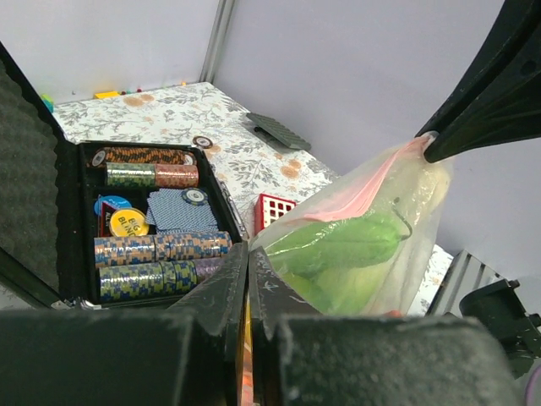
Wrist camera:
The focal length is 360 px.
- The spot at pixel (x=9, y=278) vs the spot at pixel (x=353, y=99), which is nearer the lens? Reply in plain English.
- The spot at pixel (x=9, y=278) is nearer the lens.
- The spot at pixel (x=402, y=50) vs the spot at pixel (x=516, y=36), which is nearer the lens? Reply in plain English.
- The spot at pixel (x=516, y=36) is nearer the lens.
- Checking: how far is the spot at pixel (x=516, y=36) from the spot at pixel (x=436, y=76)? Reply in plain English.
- roughly 51.5cm
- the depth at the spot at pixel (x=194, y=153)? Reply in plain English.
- Close to 62.1cm.
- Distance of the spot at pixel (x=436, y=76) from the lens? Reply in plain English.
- Maybe 67.9cm.
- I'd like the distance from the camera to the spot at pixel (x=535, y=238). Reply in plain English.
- I'd say 67.8cm.
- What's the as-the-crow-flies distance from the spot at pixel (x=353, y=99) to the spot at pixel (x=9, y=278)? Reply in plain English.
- About 69.1cm apart.
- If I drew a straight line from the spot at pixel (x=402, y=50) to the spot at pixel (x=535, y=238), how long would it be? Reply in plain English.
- roughly 42.2cm
